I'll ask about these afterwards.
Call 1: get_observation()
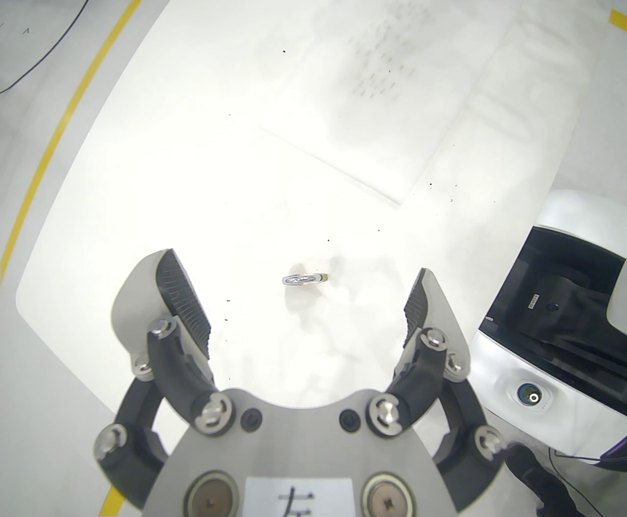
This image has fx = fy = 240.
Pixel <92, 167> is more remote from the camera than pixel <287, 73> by 5.1 cm.
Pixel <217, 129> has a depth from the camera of 30.8 cm.
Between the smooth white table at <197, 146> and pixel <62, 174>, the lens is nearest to the smooth white table at <197, 146>.
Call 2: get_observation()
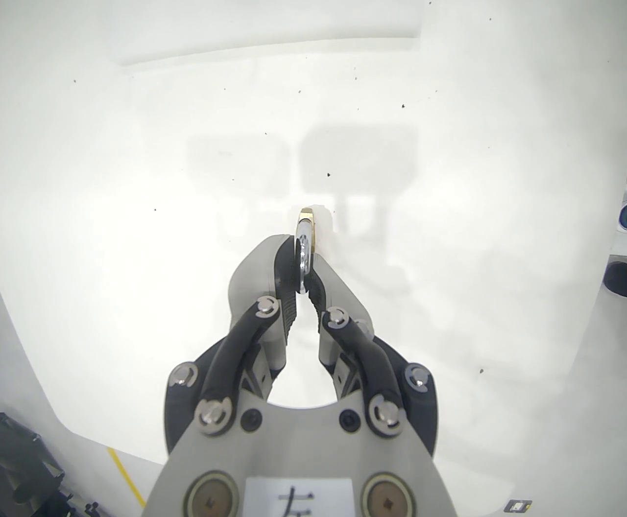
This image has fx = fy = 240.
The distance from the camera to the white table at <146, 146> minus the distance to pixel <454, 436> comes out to -3.9 cm.
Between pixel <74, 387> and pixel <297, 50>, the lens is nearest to pixel <297, 50>.
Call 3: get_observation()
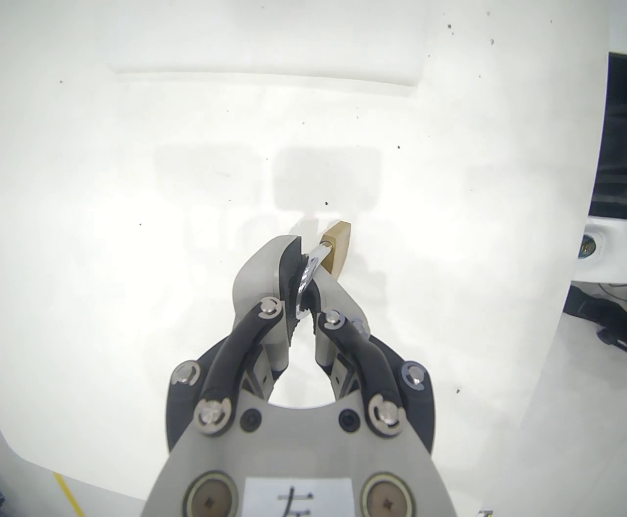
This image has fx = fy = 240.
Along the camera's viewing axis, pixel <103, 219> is 17.7 cm out.
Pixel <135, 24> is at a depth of 13.9 cm.
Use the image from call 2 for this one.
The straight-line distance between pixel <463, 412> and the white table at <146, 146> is 34.6 cm.
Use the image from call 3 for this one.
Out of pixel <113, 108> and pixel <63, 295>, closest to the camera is pixel <113, 108>.
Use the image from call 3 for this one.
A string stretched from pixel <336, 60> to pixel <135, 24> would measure 13.7 cm.
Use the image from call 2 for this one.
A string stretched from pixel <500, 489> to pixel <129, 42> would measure 53.9 cm.
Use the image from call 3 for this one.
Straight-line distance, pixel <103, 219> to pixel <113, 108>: 8.1 cm.
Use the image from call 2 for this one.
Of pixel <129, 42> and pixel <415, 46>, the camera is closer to pixel <415, 46>.
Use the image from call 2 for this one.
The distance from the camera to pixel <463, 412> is 19.9 cm.
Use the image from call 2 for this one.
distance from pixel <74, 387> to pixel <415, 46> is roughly 51.8 cm
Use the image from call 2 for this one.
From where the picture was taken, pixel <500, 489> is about 22.8 cm away.
